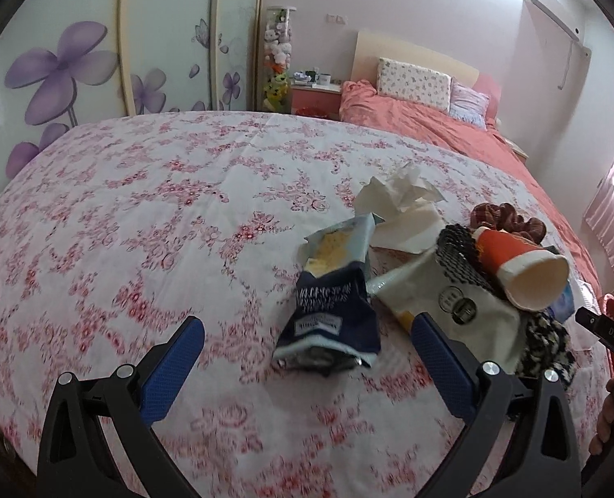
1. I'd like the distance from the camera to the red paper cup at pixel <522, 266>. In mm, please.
I'd estimate 121 mm.
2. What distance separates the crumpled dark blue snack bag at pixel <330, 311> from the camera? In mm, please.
The crumpled dark blue snack bag at pixel <330, 311> sits about 134 mm away.
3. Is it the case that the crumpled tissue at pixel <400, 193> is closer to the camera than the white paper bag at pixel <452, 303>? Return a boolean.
false
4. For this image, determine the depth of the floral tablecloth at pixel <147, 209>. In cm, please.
I'd say 21.0 cm.
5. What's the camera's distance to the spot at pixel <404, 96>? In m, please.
1.657 m or so.
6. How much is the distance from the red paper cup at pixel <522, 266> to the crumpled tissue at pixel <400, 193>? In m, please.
Close to 0.112 m.
